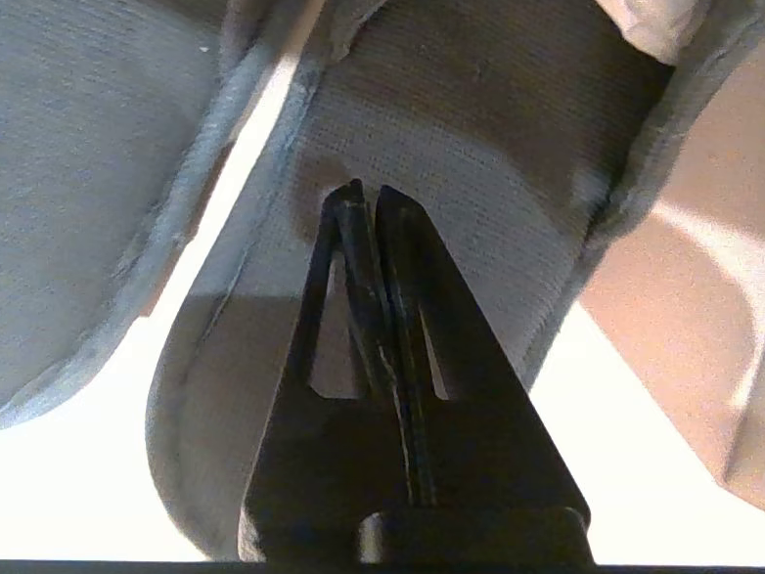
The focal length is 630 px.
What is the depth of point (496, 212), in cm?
13.9
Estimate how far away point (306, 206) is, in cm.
13.7
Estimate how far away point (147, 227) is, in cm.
13.8
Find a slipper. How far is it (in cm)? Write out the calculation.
Position in the image: (491, 106)
Edge pixels: (301, 61), (596, 263)
Span in the image = √((596 − 301)² + (263 − 61)²) = 358 px
True span ≈ 8.5 cm
Depth = focal length × true span ÷ span in the image = 630 × 8.5 ÷ 358 = 15.0 cm
